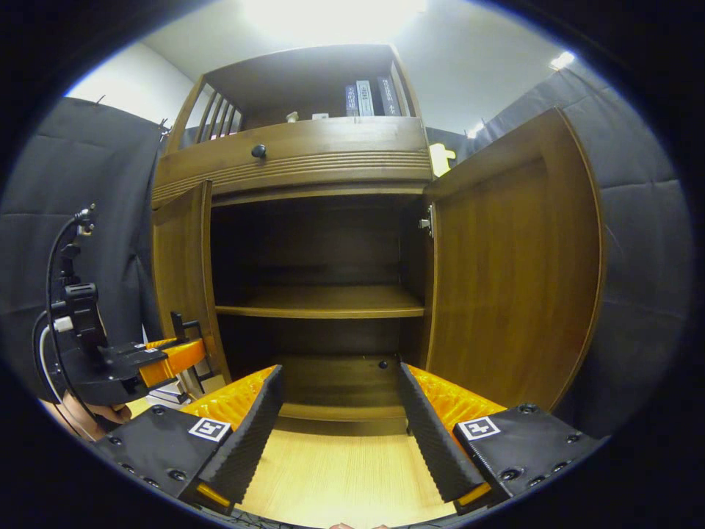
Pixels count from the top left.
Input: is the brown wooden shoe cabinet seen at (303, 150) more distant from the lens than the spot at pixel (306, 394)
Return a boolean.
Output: False
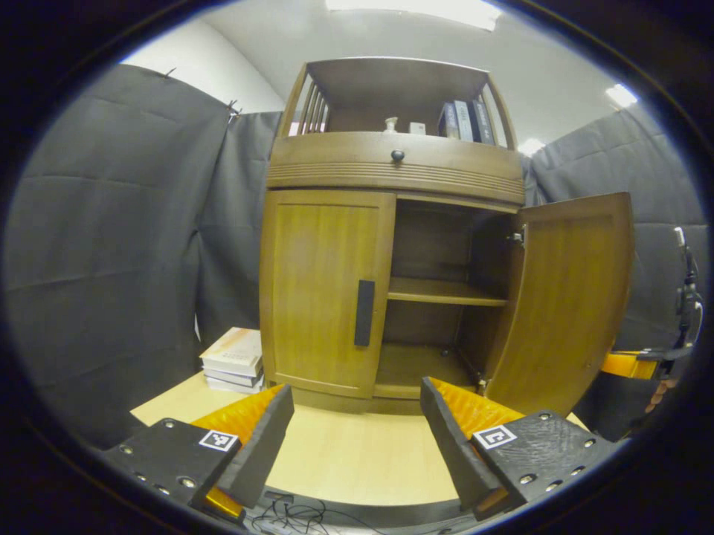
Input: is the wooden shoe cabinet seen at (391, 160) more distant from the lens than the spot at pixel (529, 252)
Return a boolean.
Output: True
